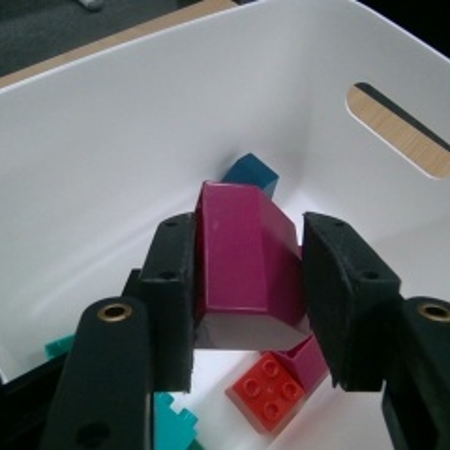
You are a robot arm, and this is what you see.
Which side should I shove the white bin located at [23, 190] from, right or left, so it slides out of the frame across the more distant side edge? Answer: Left
Suppose a leash fixed at the camera lets a toy go as far as the magenta block located at [250, 299] at most. Could the toy get to the red block located at [267, 394]? Answer: No
In a y-up frame laid over the photo, is the y component of the offset vector from the red block located at [267, 394] toward the magenta block located at [250, 299] positive or negative? Answer: Positive
